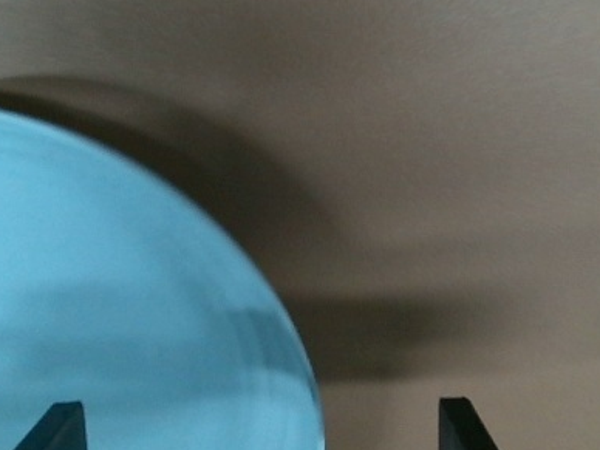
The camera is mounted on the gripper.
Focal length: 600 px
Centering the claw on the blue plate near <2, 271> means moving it 8.3 centimeters to the left and 3.2 centimeters up.
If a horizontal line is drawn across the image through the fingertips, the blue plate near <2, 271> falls above it.
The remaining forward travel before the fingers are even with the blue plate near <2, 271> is 2.6 centimeters.
